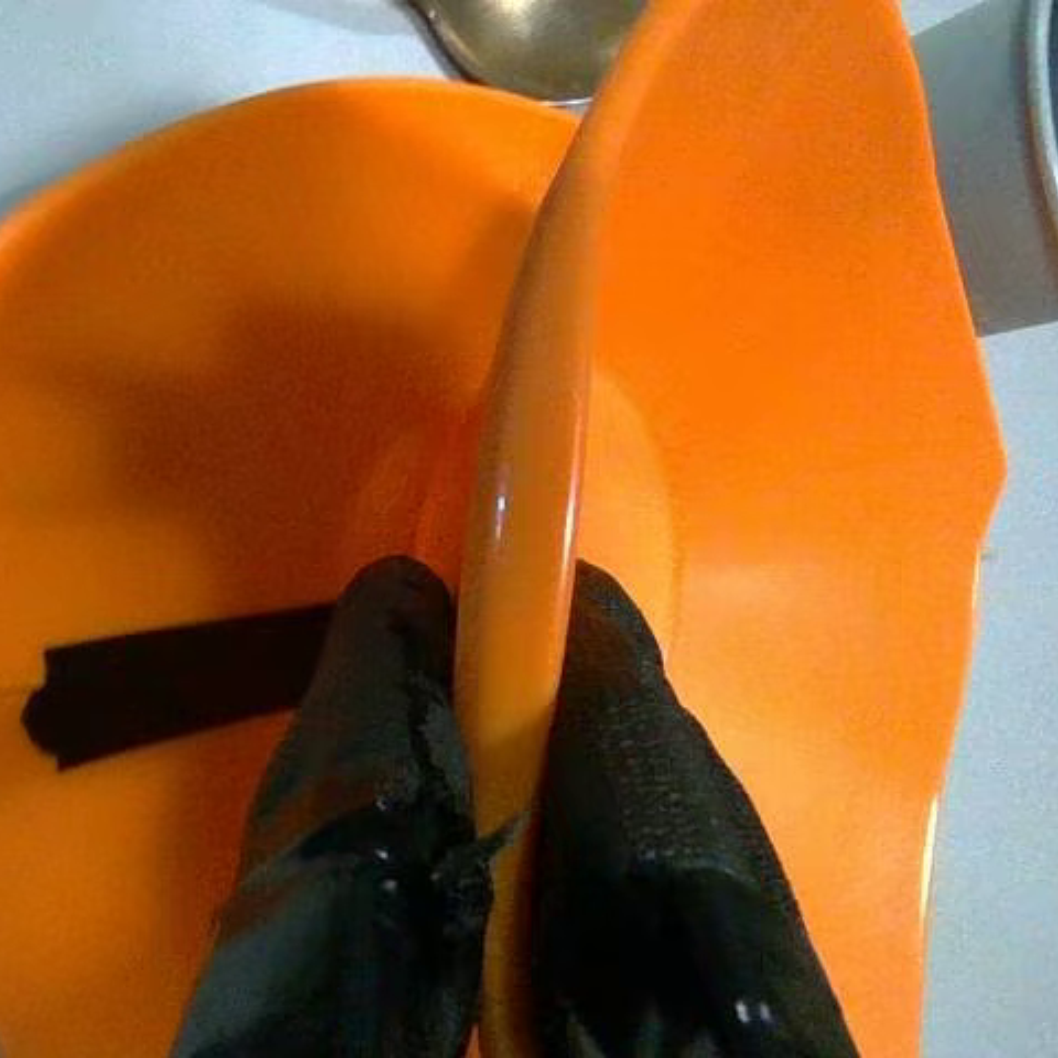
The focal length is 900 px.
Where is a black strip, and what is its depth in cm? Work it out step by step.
Position in the image: (155, 682)
Edge pixels: (170, 628), (192, 734)
Size in the image = √((192 − 170)² + (734 − 628)²) = 108 px
Physical size ≈ 1.6 cm
Distance = focal length × physical size / size in the image = 900 × 1.6 / 108 = 13.3 cm
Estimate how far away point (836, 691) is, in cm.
18.7
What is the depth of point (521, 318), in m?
0.07
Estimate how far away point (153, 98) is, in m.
0.14
